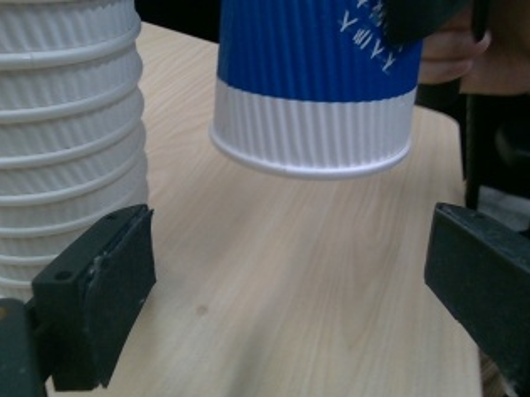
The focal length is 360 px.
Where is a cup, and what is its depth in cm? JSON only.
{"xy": [316, 87], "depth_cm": 10.2}
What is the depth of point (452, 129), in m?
0.455
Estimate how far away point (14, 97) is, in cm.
9.3
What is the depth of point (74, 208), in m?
0.124
